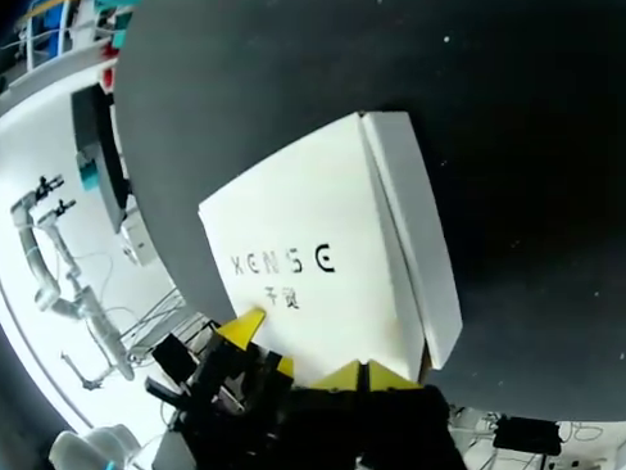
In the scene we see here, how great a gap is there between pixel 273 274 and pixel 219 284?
0.867 feet

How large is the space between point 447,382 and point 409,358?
0.113 metres

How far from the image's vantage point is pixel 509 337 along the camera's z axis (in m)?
0.132

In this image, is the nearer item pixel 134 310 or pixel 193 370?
pixel 193 370

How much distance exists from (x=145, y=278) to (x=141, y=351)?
5.061 feet

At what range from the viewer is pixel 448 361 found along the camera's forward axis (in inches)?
6.96

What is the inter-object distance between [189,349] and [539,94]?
2.040m

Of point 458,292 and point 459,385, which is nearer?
point 458,292

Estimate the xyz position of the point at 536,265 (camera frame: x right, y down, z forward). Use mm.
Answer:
(118, 14, 106)

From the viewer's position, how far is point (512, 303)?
12.4 centimetres

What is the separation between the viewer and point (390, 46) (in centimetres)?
11.1

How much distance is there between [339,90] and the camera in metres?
0.143

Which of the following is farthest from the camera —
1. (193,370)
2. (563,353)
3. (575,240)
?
(193,370)

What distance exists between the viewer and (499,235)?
0.116 meters

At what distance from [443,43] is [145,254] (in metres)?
2.924

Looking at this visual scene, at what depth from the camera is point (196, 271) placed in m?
0.470

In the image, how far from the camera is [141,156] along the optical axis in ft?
1.485

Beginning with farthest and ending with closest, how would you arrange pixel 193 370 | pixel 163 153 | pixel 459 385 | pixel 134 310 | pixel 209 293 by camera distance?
pixel 134 310
pixel 193 370
pixel 209 293
pixel 163 153
pixel 459 385

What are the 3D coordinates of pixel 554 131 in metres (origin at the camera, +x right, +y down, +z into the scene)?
(0.103, -0.051, 0.077)

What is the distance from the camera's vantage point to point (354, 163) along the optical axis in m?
0.110

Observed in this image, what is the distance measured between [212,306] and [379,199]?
486mm

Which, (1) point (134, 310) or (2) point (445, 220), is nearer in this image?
(2) point (445, 220)

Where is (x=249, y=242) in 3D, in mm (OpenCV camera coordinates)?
(-46, 5, 191)
